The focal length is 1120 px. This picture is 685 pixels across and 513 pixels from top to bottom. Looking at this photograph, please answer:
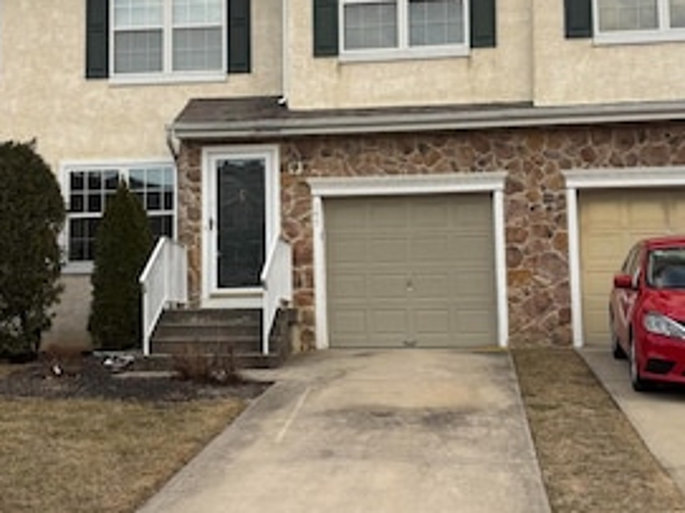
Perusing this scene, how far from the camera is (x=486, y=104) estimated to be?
15.9m

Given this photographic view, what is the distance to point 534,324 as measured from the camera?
1560 centimetres

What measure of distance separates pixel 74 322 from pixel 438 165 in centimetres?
602

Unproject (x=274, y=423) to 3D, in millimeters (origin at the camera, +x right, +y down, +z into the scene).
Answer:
(-630, 1521, 10384)

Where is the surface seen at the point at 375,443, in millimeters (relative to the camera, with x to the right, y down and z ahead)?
(269, 1549, 9468)

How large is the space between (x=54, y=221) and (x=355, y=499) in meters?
9.07

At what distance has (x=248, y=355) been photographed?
1412 centimetres

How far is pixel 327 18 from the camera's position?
53.7ft

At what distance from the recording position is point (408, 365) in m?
13.7

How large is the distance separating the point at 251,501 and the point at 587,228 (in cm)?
915

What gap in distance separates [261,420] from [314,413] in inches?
21.9

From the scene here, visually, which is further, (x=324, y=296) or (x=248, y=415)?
(x=324, y=296)

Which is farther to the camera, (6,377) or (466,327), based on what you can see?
(466,327)

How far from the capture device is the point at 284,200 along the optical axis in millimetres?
16087

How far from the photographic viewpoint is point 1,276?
1512 cm

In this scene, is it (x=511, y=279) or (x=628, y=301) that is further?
(x=511, y=279)

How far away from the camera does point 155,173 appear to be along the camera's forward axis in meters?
17.4

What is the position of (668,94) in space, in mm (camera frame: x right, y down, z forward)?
(4460, -2224, 15416)

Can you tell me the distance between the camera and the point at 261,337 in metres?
14.4

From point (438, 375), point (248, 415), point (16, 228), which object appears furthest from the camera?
point (16, 228)

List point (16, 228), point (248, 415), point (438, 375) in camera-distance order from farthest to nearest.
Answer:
point (16, 228), point (438, 375), point (248, 415)

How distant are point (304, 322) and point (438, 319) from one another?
1.89 meters

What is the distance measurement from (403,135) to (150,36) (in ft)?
15.2
